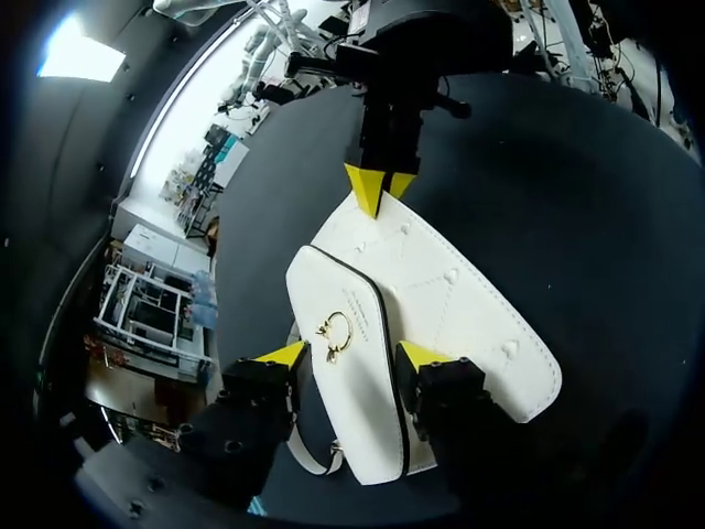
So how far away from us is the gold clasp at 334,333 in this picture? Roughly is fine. around 6 inches
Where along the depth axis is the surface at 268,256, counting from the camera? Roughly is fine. around 16 inches
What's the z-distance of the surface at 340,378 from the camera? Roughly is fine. around 5 inches
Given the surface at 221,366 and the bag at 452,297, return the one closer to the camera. the bag at 452,297
